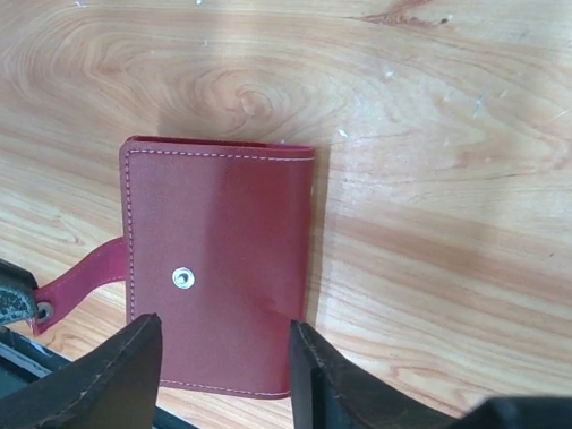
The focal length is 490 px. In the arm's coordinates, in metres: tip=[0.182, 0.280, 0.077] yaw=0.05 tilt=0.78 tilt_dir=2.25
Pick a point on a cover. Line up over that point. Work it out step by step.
Cover: pixel (220, 249)
Going straight down, the gripper lands at: (293, 285)
Offset right in the image ≈ -0.025 m
Offset up in the image ≈ 0.013 m
Image right, in the arm's axes = (cos(yaw), sin(yaw)) = (cos(0.05), sin(0.05)) = (0.999, 0.050)
Image up, in the arm's axes = (-sin(yaw), cos(yaw)) = (-0.050, 0.999)
Move = offset right × image right + offset up × image up = -0.025 × (0.999, 0.050) + 0.013 × (-0.050, 0.999) = (-0.026, 0.012) m
Goal = tip + move = (0.182, 0.280) + (-0.026, 0.012) = (0.156, 0.292) m
Length of the move = √((-0.026)² + 0.012²) = 0.029 m
Lined up before the move (within 0.02 m)? 0.029 ≥ 0.02, so no
